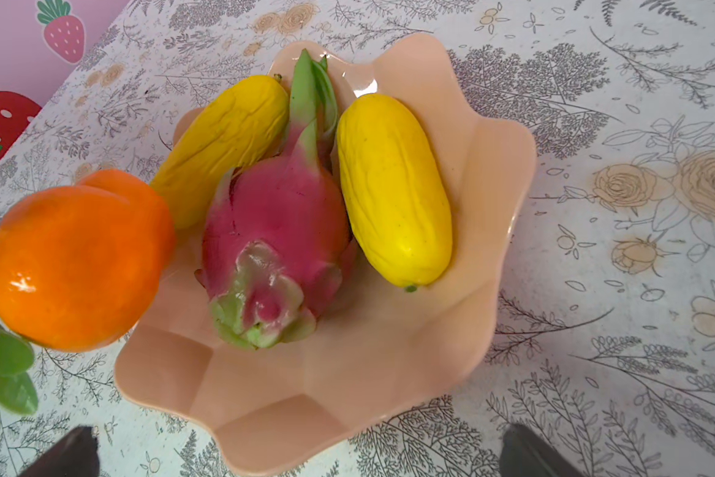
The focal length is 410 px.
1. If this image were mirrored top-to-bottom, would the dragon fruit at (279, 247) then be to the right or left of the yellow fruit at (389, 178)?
left
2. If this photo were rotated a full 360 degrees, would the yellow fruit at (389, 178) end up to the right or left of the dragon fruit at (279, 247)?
right
